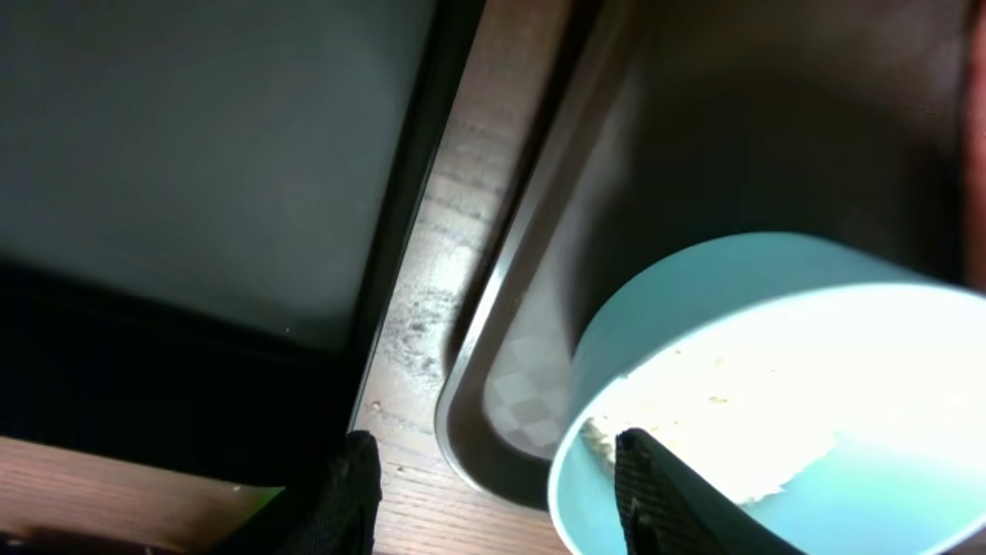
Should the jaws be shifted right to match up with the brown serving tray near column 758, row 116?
Yes.

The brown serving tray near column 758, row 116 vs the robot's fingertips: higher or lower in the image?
Higher.

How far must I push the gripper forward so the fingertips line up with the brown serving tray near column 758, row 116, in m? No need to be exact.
0.06

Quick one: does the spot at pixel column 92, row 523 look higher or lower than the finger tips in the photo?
Lower.

